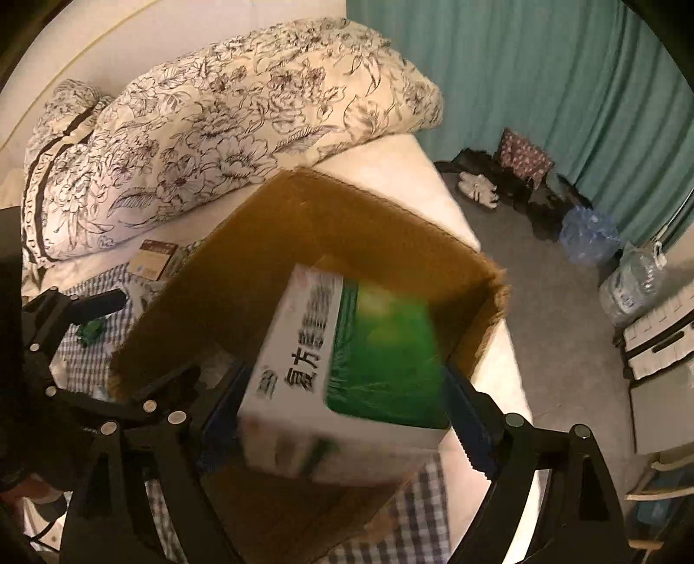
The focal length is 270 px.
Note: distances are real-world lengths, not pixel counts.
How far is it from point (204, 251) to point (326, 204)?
0.111 meters

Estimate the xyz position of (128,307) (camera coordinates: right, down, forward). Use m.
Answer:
(-0.365, 0.027, 0.335)

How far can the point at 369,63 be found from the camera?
348mm

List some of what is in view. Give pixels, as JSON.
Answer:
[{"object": "green-and-white medicine box", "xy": [347, 359]}]

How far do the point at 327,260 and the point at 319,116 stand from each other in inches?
10.50

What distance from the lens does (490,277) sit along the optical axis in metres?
0.165

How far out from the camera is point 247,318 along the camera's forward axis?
24.6cm

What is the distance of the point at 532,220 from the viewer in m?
0.988

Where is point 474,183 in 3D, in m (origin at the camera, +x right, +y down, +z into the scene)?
(0.588, -0.498, 1.052)

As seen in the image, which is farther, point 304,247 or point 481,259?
point 304,247

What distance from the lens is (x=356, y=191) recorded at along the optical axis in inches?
7.84

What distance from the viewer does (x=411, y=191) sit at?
1.089 feet

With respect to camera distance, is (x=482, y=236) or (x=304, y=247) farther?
(x=482, y=236)

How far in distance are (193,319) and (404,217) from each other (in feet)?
0.641

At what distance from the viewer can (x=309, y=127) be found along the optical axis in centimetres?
36.8

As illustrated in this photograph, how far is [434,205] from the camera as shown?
12.58 inches

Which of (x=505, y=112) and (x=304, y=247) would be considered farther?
(x=505, y=112)

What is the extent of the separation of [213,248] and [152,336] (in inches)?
3.66
